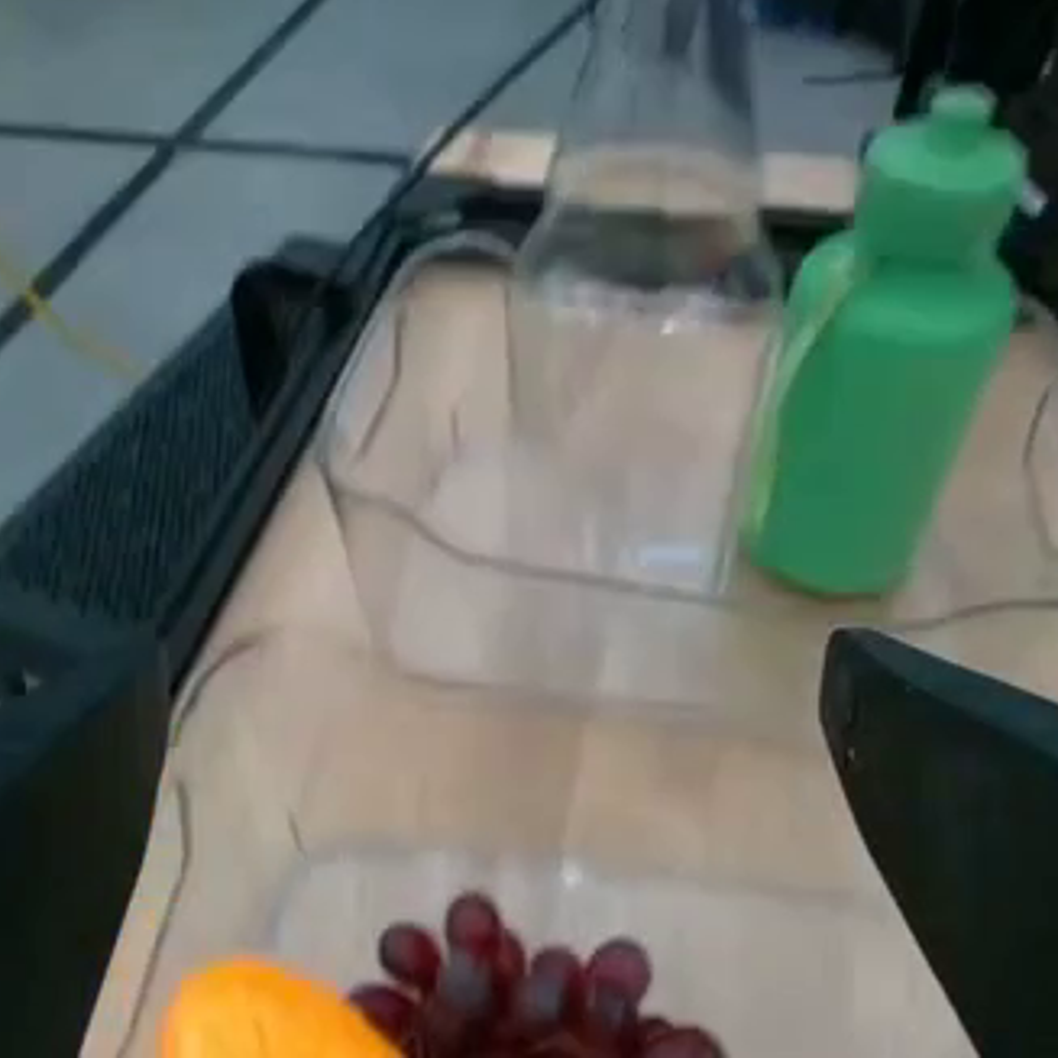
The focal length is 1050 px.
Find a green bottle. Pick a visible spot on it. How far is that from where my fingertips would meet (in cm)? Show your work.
Where the fingertips would meet: pixel (493, 670), depth: about 11.0 cm
Green bottle: pixel (901, 292), depth: about 34.2 cm
Forward = object depth - fingertip depth = 34.2 - 11.0 = 23.2 cm
Right of the fingertips: about 15.6 cm
Down from the fingertips: about -8.3 cm
Total distance = sqrt(forward^2 + right^2 + down^2) = sqrt(23.2^2 + 15.6^2 + (-8.3)^2) = 29.2 cm
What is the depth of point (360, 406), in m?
0.515
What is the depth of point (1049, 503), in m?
0.460
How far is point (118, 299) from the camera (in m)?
2.160
